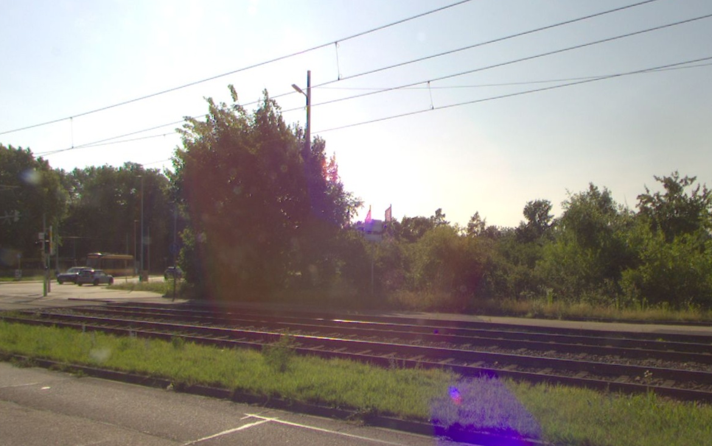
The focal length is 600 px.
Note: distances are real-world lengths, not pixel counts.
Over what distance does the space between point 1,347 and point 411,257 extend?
19880 millimetres

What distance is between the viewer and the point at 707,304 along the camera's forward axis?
18.6m

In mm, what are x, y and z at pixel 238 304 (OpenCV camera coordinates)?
(-5209, 3486, 26822)

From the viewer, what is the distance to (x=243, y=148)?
102ft

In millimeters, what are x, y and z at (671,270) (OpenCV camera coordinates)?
(10953, 1553, 19947)

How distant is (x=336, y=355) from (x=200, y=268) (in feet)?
85.2

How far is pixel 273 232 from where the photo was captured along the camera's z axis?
30783 mm

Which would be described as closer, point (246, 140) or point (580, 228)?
point (580, 228)

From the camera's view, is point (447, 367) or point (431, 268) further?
point (431, 268)

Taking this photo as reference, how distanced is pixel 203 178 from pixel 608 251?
70.1ft

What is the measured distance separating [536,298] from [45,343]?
1671 centimetres

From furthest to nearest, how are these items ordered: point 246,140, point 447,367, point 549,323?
point 246,140 > point 549,323 > point 447,367

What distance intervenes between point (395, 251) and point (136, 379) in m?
21.0

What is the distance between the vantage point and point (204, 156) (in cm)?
3394

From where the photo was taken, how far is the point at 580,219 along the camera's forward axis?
2409cm

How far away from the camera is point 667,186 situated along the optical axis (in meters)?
36.8

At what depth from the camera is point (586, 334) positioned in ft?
46.1

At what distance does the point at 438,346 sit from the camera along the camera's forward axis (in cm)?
1280

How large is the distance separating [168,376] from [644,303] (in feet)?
55.9

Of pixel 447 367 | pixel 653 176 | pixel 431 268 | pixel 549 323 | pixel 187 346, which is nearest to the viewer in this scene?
pixel 447 367

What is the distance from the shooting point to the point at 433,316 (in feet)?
66.8

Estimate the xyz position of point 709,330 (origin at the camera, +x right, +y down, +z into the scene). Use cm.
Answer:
(940, 273, 1508)

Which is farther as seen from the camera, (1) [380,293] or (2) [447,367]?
(1) [380,293]
